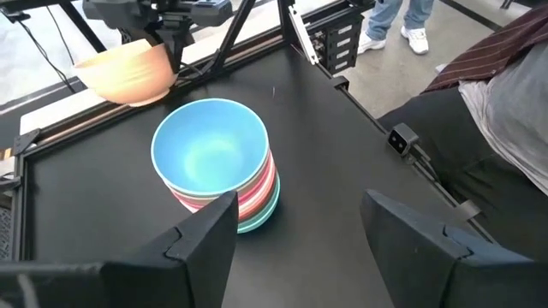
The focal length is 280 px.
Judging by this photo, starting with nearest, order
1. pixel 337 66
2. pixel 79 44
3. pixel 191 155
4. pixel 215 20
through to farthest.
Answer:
pixel 215 20, pixel 191 155, pixel 337 66, pixel 79 44

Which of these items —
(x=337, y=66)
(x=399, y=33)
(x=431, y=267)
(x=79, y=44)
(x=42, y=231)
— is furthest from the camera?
(x=399, y=33)

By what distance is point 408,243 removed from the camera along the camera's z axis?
7.5 cm

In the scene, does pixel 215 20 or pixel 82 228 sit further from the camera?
pixel 82 228

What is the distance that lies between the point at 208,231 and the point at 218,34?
836mm

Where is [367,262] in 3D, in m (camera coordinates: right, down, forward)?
(0.146, 0.168, 0.440)

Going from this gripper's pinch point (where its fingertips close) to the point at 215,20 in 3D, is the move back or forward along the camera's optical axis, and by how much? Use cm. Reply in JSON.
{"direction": "forward", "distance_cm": 21.5}

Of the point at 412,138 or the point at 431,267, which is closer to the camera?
the point at 431,267

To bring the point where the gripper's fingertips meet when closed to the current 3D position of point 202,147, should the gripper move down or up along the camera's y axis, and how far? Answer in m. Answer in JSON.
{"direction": "up", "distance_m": 0.033}

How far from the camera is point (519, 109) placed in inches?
26.16

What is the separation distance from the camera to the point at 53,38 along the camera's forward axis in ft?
8.679

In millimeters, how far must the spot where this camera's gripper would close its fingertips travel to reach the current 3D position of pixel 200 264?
52

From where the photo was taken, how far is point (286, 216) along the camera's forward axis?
0.498 metres

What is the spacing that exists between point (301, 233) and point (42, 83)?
2769 mm

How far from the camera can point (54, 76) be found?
2.300 meters

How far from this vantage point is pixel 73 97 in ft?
2.462

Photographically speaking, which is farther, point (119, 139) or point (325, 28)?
point (325, 28)

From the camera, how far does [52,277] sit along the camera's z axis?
35 mm

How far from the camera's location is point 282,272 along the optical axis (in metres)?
0.448

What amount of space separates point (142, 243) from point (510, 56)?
3.182ft

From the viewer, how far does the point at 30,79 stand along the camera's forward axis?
7.633 ft

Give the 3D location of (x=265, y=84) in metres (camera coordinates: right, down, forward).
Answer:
(-0.028, -0.181, 0.689)

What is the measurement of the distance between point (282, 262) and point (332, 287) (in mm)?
88

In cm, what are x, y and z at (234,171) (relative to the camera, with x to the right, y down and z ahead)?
(-6.3, 2.2, 41.6)

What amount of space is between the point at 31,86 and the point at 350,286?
2924mm

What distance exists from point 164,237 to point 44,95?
2.829 metres

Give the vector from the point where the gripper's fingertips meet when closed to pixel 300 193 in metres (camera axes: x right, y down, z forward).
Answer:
(0.035, 0.050, 0.409)
